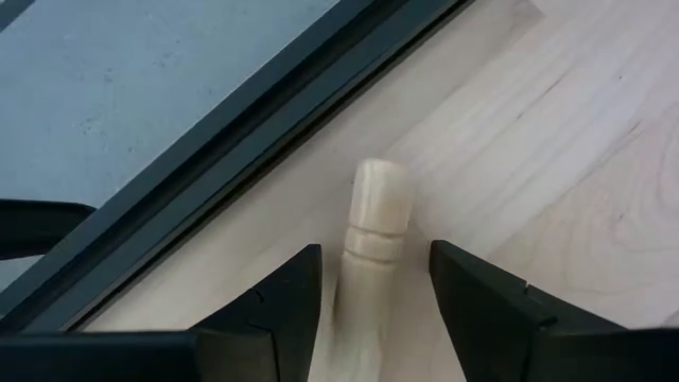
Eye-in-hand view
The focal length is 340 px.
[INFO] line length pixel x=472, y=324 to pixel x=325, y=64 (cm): 8.0
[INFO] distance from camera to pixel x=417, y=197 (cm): 10.1
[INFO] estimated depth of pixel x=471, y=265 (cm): 8.5
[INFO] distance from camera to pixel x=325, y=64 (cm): 10.0
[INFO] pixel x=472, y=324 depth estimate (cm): 8.0
